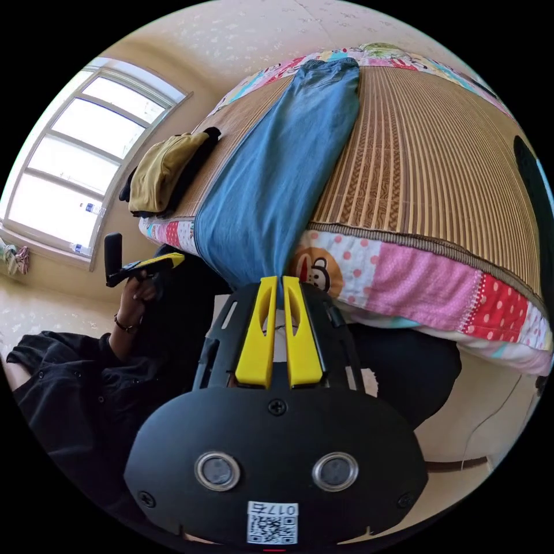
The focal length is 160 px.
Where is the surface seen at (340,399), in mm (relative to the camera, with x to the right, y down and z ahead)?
(22, 40, 46)

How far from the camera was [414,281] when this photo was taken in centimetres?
12.0

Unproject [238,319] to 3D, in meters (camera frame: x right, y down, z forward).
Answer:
(-0.021, 0.020, 0.083)

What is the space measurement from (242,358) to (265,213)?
0.185 metres

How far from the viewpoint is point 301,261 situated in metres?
0.195

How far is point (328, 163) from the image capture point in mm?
176

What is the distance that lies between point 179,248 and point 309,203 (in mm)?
385

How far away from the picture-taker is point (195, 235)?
28.4 cm

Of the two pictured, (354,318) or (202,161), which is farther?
(202,161)

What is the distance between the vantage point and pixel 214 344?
0.072 m

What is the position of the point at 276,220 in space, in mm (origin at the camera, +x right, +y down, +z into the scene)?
(-2, -78, 193)

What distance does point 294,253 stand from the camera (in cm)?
19.6

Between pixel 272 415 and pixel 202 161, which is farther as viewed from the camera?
pixel 202 161

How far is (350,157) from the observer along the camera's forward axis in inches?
6.88

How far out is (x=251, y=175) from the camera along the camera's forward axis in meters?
0.230

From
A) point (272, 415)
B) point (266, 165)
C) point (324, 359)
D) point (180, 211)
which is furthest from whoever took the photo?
point (180, 211)

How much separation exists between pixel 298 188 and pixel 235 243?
0.372 ft

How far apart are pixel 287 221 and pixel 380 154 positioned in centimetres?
16.5

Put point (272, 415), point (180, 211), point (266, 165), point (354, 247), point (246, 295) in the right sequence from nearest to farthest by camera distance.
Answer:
point (272, 415), point (246, 295), point (354, 247), point (266, 165), point (180, 211)

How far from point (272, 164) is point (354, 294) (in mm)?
223

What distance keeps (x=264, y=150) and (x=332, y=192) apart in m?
0.146

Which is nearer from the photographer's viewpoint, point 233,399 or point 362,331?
point 233,399

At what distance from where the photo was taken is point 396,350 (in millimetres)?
148
